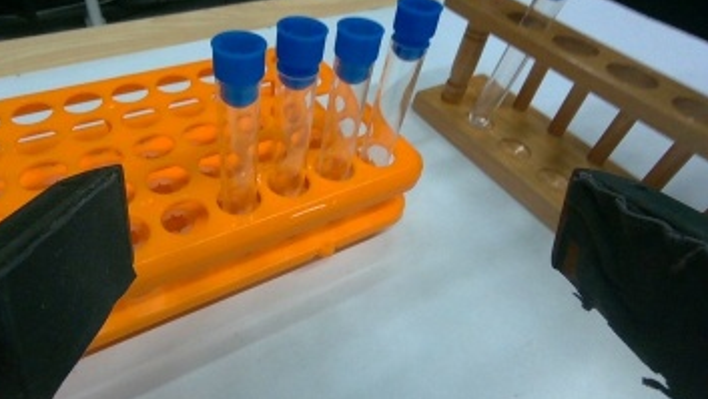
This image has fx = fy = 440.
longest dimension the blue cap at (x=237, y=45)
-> 2.3 centimetres
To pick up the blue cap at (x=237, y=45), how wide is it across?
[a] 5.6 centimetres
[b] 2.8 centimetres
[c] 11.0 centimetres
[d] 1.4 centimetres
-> [d]
